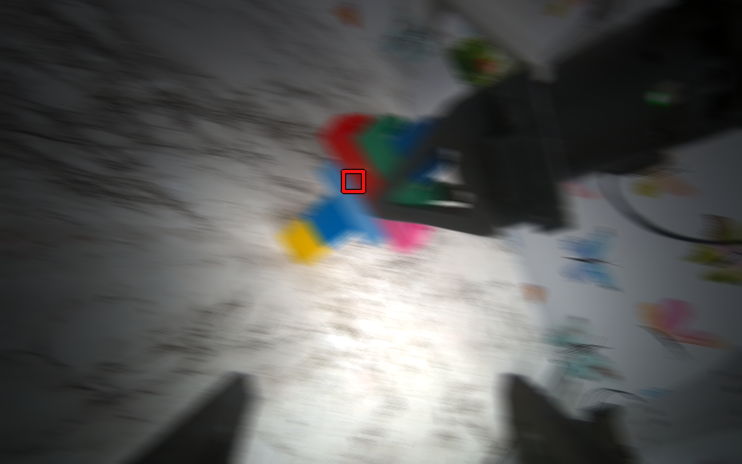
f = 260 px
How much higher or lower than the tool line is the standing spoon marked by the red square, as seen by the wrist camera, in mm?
up by 40 millimeters
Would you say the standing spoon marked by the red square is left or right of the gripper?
left
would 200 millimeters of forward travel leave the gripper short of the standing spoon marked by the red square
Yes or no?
no
